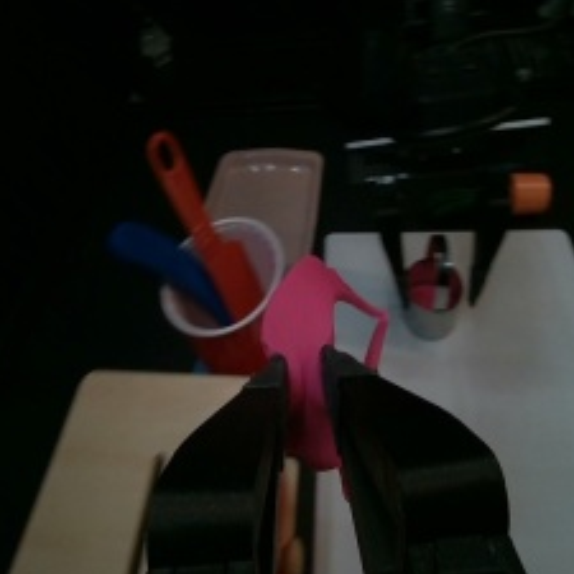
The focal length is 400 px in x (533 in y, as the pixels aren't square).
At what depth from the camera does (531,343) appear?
37.6 cm

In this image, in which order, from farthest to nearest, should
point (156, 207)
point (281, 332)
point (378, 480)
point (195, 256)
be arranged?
point (156, 207) > point (195, 256) > point (281, 332) > point (378, 480)

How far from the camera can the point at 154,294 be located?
47.5 centimetres

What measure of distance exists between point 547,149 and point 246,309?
450mm

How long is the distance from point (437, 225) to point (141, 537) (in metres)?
0.39

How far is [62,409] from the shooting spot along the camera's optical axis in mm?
409

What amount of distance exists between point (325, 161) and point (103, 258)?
12.35 inches

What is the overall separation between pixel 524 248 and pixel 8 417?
571 millimetres

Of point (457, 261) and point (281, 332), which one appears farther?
point (457, 261)

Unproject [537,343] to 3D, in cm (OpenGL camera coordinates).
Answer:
(24.1, -4.1, -37.5)

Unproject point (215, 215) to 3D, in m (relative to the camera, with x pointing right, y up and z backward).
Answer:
(-0.094, 0.070, -0.532)

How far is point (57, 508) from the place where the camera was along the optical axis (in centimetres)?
24.1

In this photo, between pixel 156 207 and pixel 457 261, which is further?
pixel 156 207

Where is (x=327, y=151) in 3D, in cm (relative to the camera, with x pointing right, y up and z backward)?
(5.9, 14.6, -57.9)

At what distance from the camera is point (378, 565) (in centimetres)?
9.8

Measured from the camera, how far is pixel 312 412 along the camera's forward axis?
0.14 metres

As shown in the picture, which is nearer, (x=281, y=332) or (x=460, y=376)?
(x=281, y=332)

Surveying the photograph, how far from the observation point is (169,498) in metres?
0.07

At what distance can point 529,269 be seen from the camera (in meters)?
0.42

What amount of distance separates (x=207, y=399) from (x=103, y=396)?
0.247 feet

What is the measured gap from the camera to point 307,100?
65.6cm

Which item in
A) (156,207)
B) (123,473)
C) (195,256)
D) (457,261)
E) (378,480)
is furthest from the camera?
(156,207)
